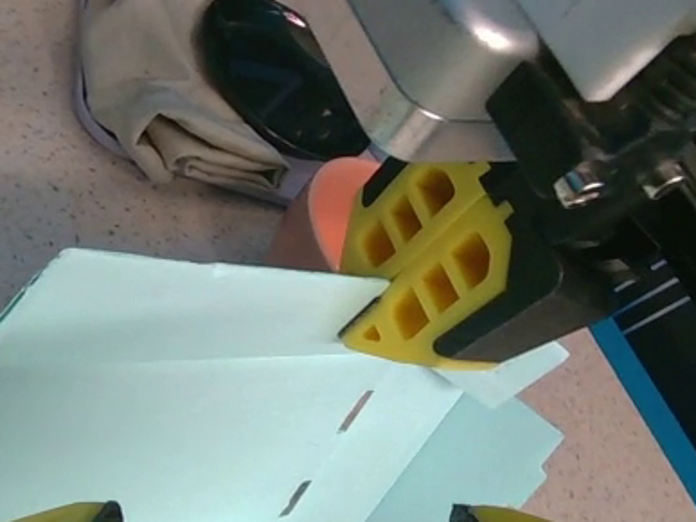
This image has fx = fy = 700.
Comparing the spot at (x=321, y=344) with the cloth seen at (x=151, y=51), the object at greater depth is the cloth seen at (x=151, y=51).
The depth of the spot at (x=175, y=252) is 37.9cm.
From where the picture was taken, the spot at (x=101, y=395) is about 15.0cm away.
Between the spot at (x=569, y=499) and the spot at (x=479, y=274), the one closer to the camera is the spot at (x=479, y=274).
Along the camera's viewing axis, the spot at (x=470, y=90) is 9.1cm out.
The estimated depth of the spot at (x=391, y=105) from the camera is 9.6cm.
